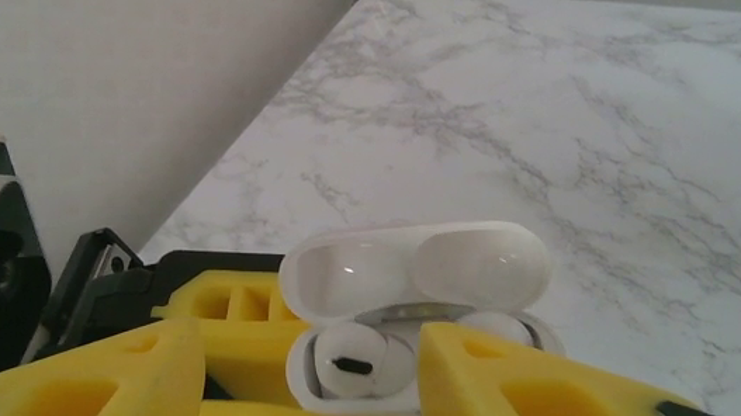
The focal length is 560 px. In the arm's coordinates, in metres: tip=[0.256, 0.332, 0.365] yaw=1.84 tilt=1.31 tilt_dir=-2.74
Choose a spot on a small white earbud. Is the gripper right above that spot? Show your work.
Small white earbud: pixel (497, 319)
Going straight down, the gripper lands at: (385, 415)
Error right in the image ~ 0.027 m
Error up in the image ~ 0.014 m
Image right, in the arm's axes = (cos(yaw), sin(yaw)) = (cos(1.84), sin(1.84)) = (-0.266, 0.964)
Image up, in the arm's axes = (-sin(yaw), cos(yaw)) = (-0.964, -0.266)
Move = error right * image right + error up * image up = 0.027 * (-0.266, 0.964) + 0.014 * (-0.964, -0.266) = (-0.021, 0.022) m
Goal = tip + move = (0.256, 0.332) + (-0.021, 0.022) = (0.235, 0.354) m
Length of the move = sqrt((-0.021)**2 + 0.022**2) = 0.030 m
Lined up (within 0.02 m)? 0.030 >= 0.02, so no
